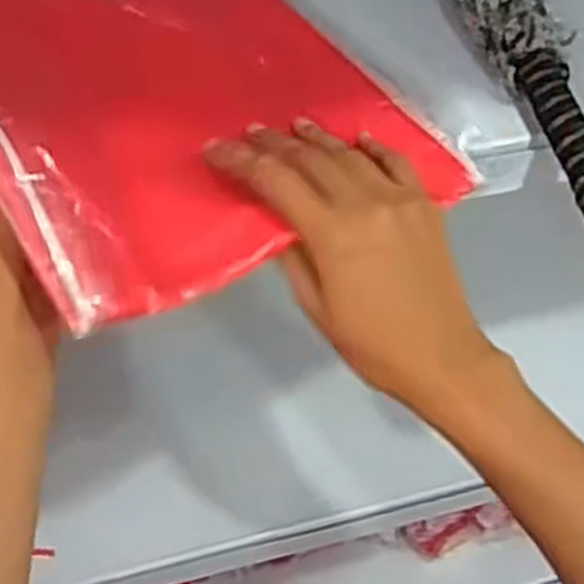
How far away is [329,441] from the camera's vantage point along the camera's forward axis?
2.637 ft

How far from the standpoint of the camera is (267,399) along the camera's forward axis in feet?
2.723

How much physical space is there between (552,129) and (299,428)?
0.396 m

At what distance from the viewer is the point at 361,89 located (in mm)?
519

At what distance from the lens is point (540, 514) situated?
425 millimetres

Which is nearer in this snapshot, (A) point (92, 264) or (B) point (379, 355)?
(A) point (92, 264)

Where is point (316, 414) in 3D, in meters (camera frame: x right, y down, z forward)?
(0.021, 0.105, 0.819)

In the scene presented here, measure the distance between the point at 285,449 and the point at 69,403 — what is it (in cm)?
18.3

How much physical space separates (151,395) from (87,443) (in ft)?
0.223

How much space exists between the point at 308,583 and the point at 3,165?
787 millimetres

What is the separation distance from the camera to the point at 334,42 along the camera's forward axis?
54.1 cm

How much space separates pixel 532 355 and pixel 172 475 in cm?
48.1

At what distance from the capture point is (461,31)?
1.878 ft

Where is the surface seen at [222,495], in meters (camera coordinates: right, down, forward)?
(-0.056, 0.165, 0.777)

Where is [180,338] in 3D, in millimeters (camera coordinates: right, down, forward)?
(-98, 42, 858)

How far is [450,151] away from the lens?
494 mm

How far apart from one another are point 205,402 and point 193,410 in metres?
0.012

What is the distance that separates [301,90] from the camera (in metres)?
0.507

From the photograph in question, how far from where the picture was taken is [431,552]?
107.0 centimetres

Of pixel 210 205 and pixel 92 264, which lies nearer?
pixel 92 264
